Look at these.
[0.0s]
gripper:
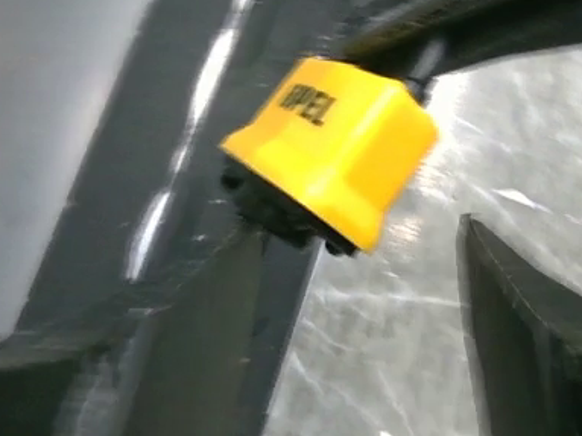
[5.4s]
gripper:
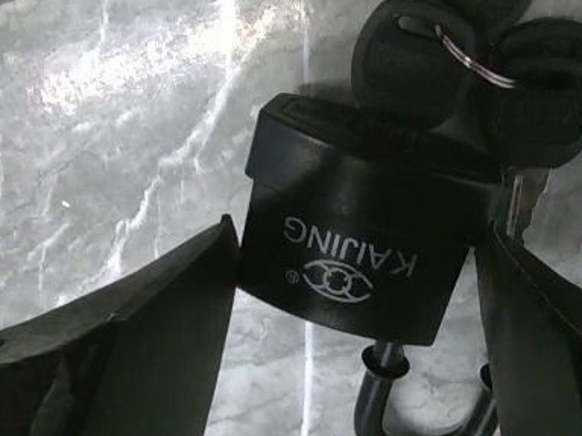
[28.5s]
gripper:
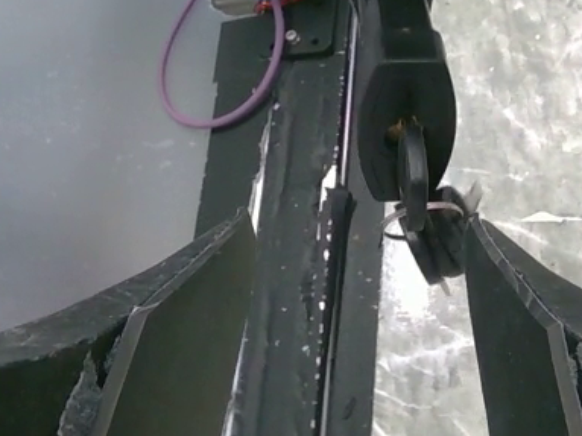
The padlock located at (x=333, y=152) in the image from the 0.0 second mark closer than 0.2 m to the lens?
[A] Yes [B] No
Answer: A
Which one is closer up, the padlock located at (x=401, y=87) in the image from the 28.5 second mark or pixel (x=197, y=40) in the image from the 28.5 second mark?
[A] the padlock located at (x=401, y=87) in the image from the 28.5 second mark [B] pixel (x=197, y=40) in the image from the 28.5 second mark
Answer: A
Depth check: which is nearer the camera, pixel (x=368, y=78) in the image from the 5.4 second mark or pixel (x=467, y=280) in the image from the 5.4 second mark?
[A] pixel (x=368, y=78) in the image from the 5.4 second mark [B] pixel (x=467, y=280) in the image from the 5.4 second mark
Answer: A
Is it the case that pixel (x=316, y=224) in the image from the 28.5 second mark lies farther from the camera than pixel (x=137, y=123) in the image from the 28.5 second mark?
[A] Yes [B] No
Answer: B
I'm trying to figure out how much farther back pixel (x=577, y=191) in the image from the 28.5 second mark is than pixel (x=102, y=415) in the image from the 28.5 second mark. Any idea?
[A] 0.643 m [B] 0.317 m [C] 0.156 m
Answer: B
